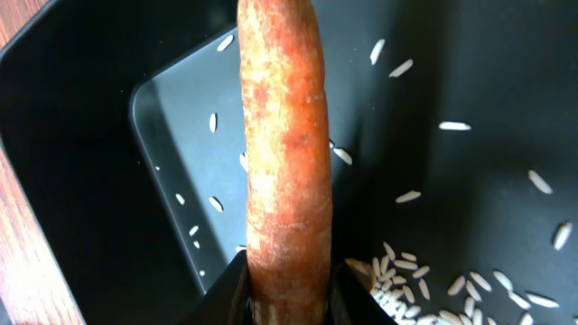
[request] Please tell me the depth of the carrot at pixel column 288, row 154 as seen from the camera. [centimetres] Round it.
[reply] Around 7 cm
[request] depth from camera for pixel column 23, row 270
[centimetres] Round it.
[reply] Around 21 cm
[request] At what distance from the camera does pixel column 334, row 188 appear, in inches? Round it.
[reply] Around 4 in
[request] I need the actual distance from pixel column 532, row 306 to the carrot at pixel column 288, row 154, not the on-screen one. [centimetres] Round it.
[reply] Around 8 cm
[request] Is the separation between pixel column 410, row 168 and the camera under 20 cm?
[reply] Yes
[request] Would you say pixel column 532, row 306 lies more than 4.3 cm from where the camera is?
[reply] Yes
